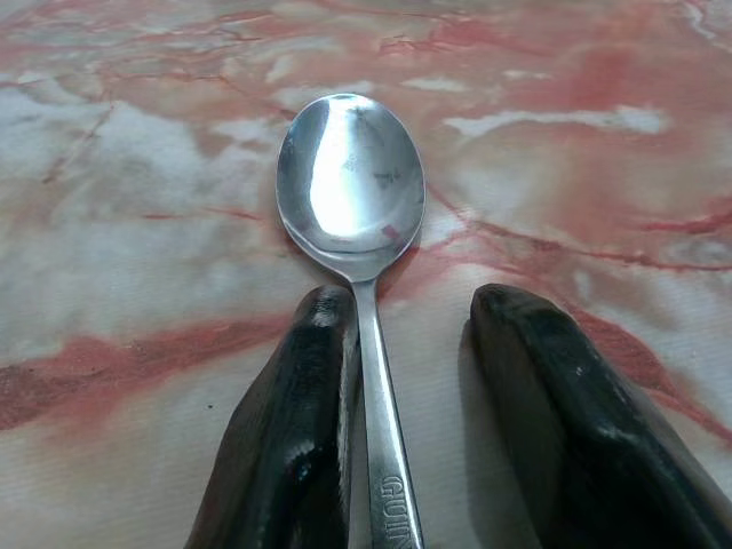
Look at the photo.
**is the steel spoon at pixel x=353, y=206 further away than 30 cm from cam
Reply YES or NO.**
NO

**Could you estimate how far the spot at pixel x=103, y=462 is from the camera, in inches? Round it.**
4 in

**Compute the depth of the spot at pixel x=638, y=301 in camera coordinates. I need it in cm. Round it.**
11 cm

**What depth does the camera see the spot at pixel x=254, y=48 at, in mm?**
204 mm

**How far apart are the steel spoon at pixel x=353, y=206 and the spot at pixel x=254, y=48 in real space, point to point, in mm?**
124 mm

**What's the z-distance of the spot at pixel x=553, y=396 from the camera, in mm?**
66 mm

